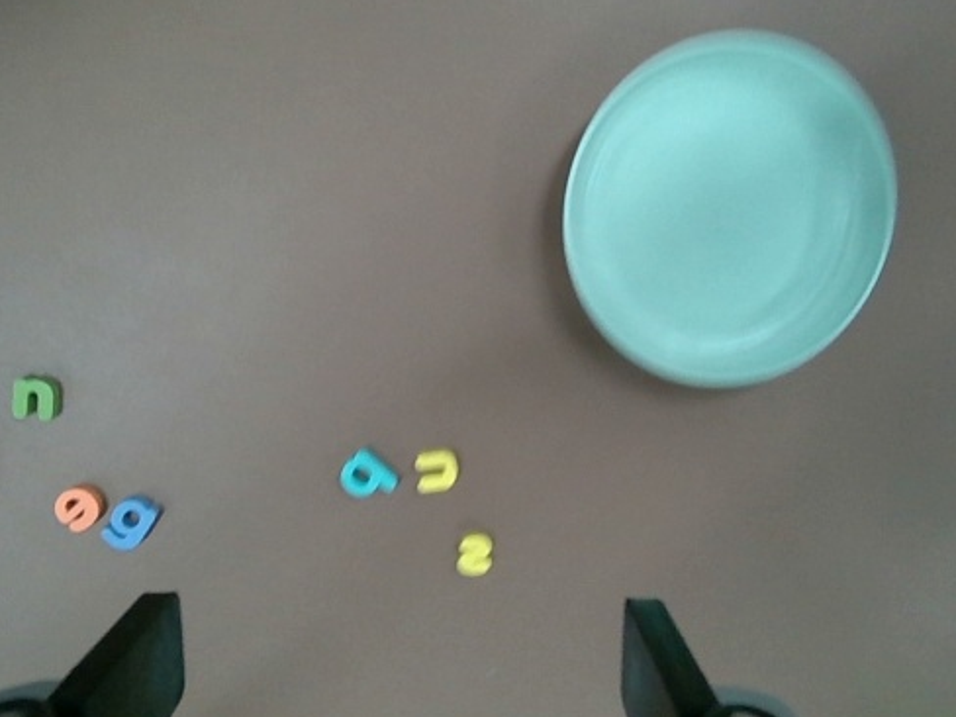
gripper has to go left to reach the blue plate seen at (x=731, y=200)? no
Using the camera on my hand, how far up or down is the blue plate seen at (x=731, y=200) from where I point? up 109mm
